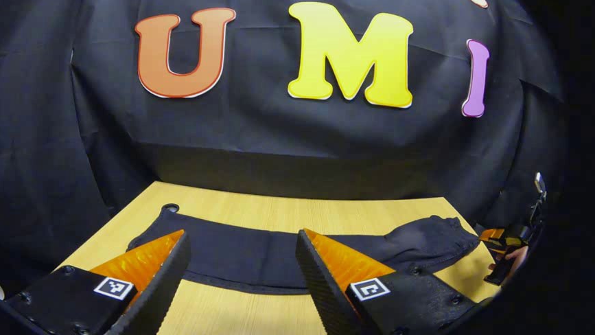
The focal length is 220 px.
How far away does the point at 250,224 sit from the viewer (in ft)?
1.841

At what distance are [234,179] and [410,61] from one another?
2.131 ft

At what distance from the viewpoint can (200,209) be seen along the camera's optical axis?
57.8cm

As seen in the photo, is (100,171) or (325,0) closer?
(325,0)

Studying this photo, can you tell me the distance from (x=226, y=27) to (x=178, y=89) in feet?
0.781

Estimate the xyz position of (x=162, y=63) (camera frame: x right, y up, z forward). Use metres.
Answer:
(-0.370, 0.335, 0.469)

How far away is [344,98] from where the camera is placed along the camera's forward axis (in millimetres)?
527

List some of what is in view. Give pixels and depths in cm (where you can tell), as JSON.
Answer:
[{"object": "pale wooden bench", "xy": [251, 334]}, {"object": "dark denim jeans", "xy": [251, 253], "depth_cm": 45.2}]

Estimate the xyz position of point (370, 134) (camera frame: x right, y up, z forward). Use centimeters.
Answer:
(20.4, 9.6, 57.8)

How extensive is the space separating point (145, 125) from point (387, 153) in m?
0.738

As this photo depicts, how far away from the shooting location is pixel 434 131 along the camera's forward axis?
1.914 ft

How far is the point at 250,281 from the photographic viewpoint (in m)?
0.375

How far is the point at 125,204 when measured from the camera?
0.653 m

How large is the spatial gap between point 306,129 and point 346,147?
130 mm

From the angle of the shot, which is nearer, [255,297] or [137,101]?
[255,297]

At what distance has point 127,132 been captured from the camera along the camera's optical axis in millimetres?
537

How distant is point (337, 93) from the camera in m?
0.520

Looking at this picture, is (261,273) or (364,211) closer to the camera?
(261,273)
